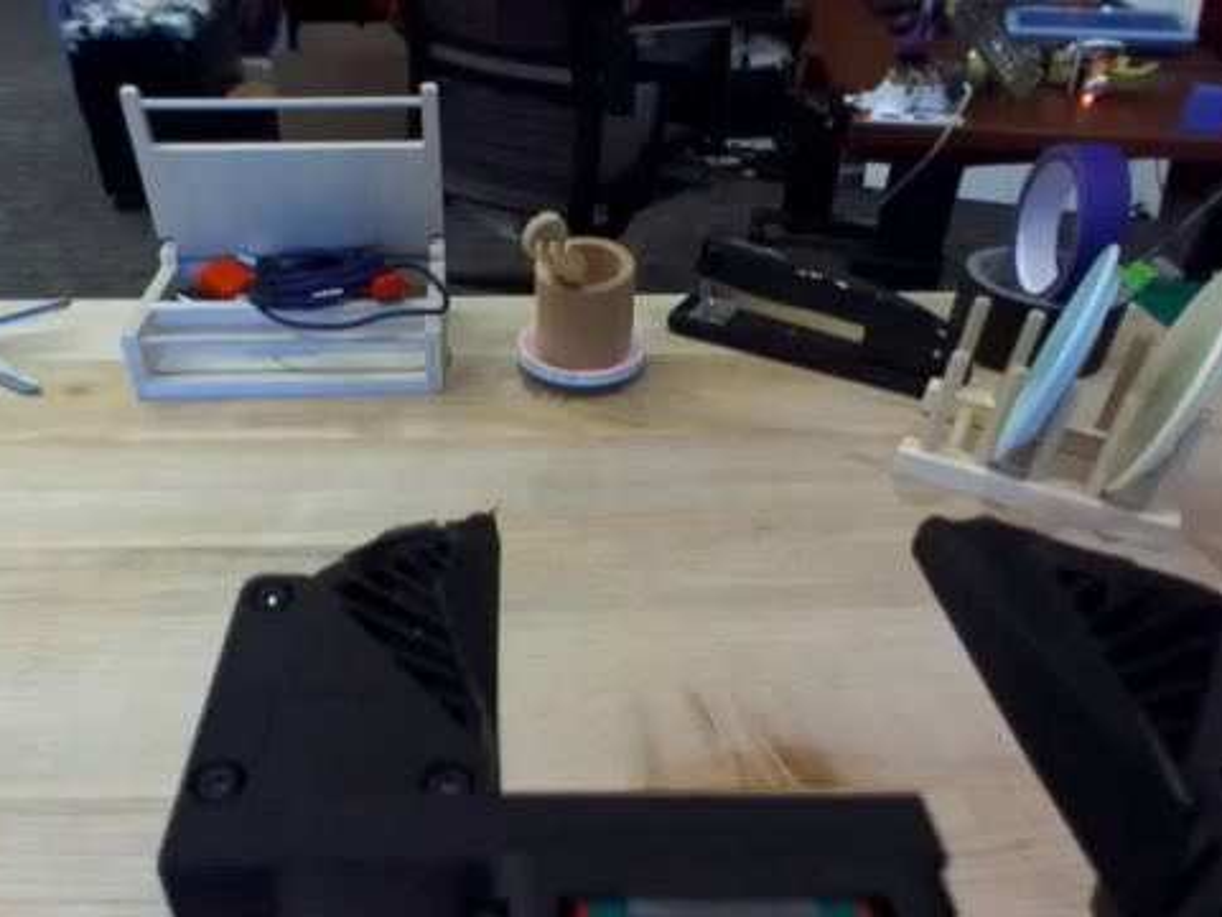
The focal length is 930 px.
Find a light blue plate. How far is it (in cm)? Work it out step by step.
Pixel: (1070, 342)
Opposite edges: (1015, 449), (1116, 246)
Apparent size = sqrt((1116 - 1015)^2 + (449 - 246)^2) = 227 px
True size: about 10.1 cm
Distance from the camera = focal length * true size / apparent size = 930 * 10.1 / 227 = 41.4 cm
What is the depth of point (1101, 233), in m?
0.508
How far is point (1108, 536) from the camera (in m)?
0.450
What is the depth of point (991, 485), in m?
0.467
